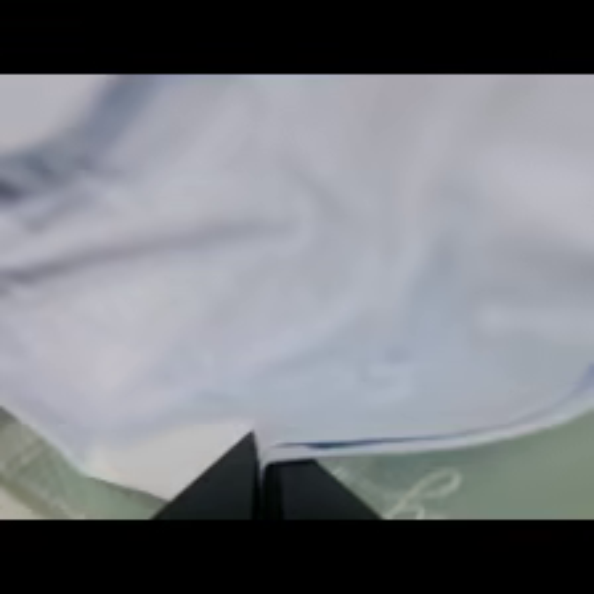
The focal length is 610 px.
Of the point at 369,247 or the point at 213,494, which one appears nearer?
the point at 213,494

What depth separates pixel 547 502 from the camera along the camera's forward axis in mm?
225

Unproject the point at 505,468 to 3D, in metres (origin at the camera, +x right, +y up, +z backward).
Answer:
(0.093, -0.052, -0.230)

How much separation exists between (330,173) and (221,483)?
0.439ft

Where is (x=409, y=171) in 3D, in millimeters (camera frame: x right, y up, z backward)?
(54, 57, -217)

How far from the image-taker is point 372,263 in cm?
23.8

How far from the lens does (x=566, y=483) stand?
21.9cm

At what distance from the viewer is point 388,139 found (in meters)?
0.22

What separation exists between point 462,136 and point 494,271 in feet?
0.16

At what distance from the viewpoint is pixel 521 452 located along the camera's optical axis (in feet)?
0.73

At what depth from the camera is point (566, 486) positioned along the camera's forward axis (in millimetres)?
219

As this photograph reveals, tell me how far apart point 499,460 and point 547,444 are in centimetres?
1.9

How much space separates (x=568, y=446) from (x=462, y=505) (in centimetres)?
5.2

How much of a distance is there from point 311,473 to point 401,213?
0.11m

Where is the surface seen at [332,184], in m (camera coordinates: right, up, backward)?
(0.029, 0.056, -0.235)

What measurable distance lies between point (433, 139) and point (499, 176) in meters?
0.03

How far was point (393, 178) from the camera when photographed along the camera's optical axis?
0.22m

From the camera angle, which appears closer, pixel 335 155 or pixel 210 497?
pixel 210 497

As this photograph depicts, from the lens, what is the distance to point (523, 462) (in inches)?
8.86

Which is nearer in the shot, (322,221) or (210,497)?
(210,497)

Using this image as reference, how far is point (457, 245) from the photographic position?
0.715ft
